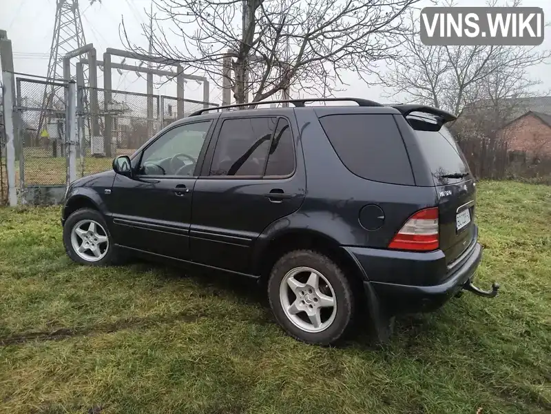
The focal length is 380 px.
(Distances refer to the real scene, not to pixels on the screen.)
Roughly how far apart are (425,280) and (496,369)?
32.8 inches

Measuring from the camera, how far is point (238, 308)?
329cm

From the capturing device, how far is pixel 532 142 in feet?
54.7

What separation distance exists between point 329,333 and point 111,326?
1.67 m

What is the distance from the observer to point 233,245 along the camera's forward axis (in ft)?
10.0

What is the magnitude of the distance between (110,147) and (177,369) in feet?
32.2

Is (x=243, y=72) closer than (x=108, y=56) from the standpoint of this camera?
Yes

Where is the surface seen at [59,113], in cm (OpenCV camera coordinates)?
(-457, -197, 801)

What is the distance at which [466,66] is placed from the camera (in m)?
16.0

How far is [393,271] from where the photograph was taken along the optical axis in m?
2.38

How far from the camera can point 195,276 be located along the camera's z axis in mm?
3994

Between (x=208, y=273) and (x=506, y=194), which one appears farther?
(x=506, y=194)

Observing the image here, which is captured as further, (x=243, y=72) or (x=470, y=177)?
(x=243, y=72)

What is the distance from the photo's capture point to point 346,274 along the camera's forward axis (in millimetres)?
2592

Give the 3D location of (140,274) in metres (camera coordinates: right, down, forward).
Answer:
(-1.42, 0.71, 3.98)

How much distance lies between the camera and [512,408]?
7.09ft

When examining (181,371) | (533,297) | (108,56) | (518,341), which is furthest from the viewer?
(108,56)

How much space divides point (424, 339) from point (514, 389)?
643 millimetres

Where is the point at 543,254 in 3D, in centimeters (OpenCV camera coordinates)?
(369, 65, 521)

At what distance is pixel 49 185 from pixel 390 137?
740 centimetres

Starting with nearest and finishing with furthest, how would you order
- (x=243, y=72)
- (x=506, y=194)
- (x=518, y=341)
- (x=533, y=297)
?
(x=518, y=341)
(x=533, y=297)
(x=243, y=72)
(x=506, y=194)

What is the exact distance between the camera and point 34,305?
3.21 meters

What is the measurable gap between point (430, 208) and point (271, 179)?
1.15 m
